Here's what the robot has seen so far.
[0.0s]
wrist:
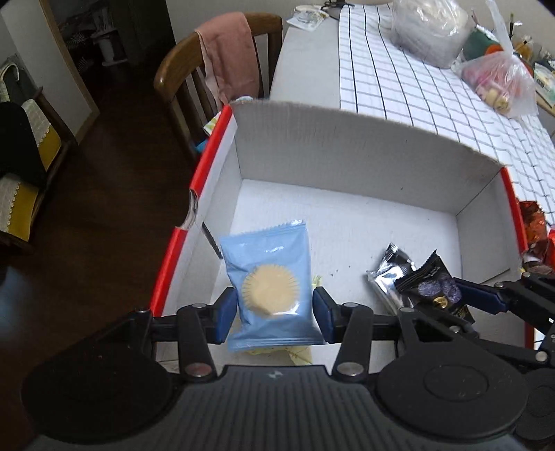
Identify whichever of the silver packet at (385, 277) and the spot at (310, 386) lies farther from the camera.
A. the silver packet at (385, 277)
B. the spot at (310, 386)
A. the silver packet at (385, 277)
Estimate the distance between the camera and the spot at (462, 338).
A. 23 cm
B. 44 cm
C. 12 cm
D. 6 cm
D. 6 cm
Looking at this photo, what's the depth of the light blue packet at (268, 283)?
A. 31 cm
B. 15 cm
B. 15 cm
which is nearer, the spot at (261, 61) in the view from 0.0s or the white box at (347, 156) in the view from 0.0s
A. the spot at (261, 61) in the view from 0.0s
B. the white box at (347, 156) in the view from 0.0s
B. the white box at (347, 156) in the view from 0.0s
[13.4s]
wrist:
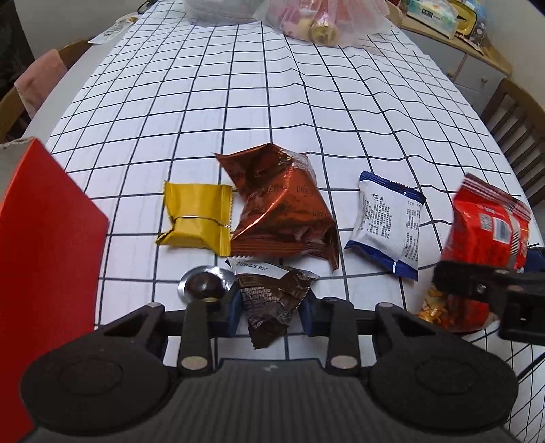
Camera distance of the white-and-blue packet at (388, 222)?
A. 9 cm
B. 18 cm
B. 18 cm
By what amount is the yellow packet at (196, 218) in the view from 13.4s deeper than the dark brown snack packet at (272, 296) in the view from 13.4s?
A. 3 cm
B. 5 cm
B. 5 cm
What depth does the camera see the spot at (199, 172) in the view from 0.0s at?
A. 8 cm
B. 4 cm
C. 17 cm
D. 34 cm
C. 17 cm
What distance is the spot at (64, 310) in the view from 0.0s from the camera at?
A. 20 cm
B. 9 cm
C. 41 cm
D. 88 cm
D. 88 cm
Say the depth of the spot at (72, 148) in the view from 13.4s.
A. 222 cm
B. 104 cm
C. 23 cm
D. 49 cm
C. 23 cm
